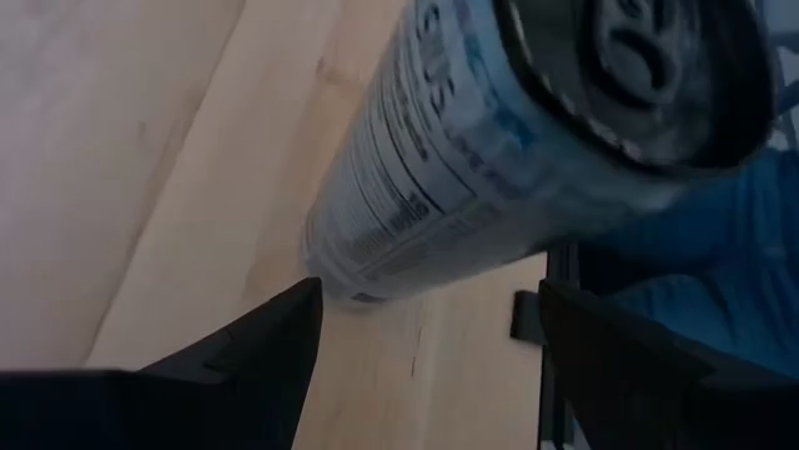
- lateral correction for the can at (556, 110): right
